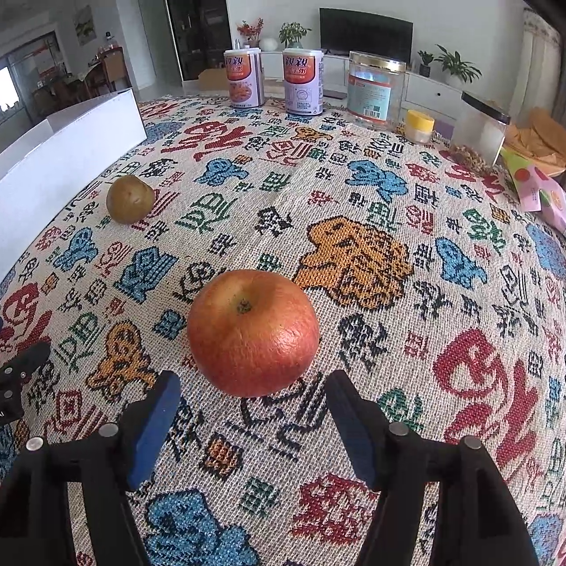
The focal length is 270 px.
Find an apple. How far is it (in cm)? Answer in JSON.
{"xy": [253, 324], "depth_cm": 11.4}
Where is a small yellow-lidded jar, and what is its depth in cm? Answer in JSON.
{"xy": [418, 125], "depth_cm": 28.4}
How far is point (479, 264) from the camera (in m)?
0.18
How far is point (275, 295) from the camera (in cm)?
12.1
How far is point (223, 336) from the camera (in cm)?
11.5
